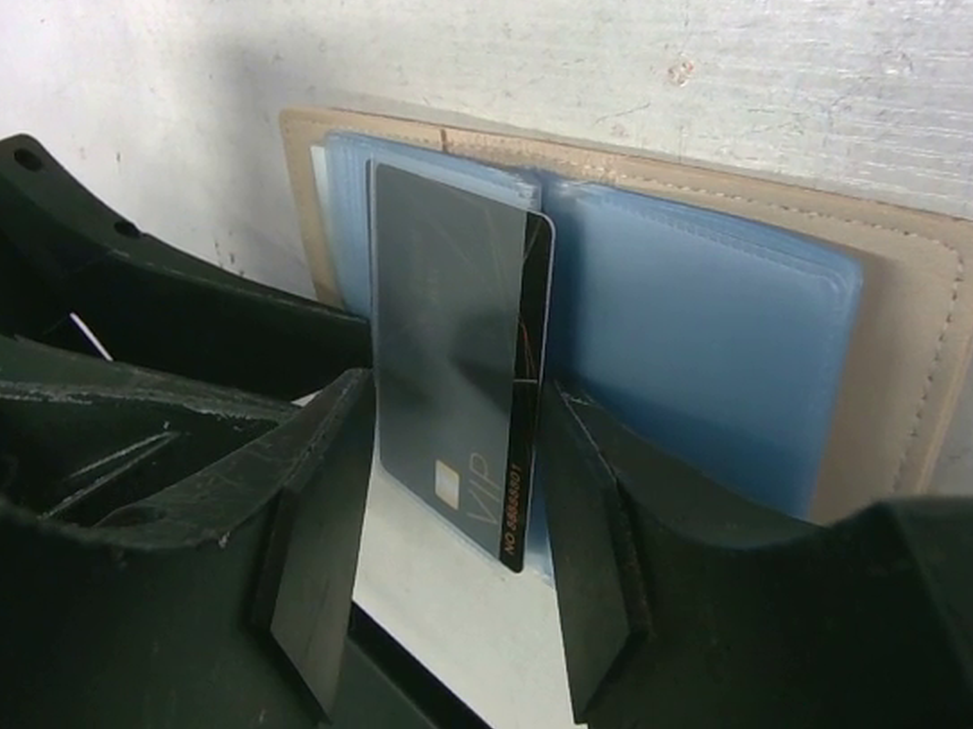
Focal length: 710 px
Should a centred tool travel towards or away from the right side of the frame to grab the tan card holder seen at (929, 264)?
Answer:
Towards.
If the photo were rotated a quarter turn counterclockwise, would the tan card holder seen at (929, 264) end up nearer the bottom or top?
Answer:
Top.
